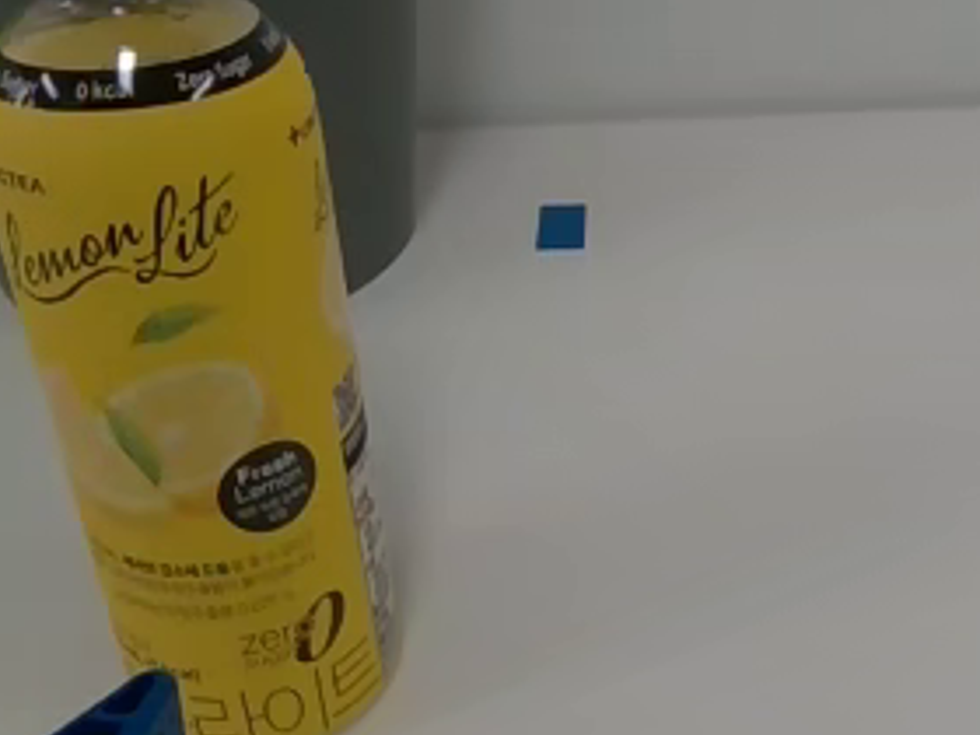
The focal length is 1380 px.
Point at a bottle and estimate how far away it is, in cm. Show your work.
Location: (169, 369)
Endpoints: (16, 306), (340, 252)
Apparent size = √((340 − 16)² + (306 − 252)²) = 328 px
Real size ≈ 6.1 cm
Distance = focal length × real size ÷ apparent size = 1380 × 6.1 ÷ 328 = 25.7 cm
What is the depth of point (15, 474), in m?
0.41
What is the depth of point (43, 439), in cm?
42.1
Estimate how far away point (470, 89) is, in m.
0.63
